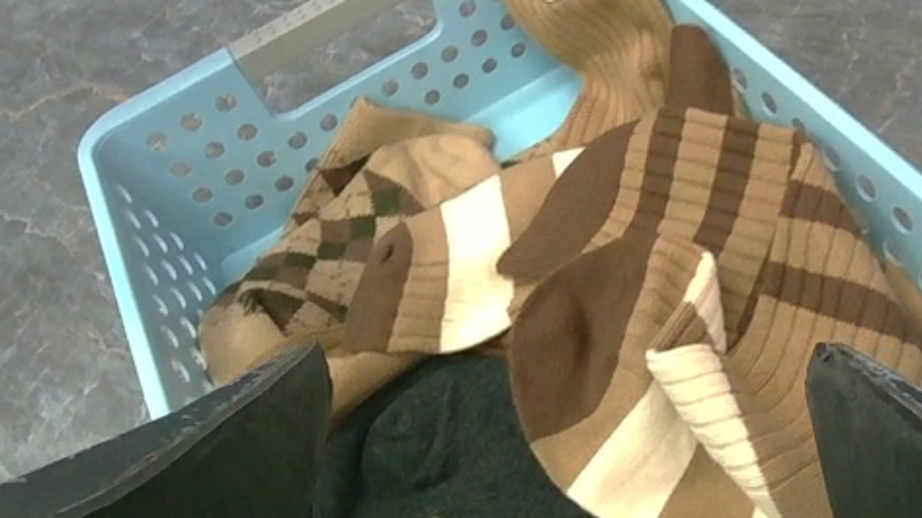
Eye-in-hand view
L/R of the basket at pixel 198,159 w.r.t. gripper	Left
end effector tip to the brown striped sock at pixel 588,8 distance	19.8 centimetres
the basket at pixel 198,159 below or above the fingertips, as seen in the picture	Above
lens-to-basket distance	33.1 centimetres
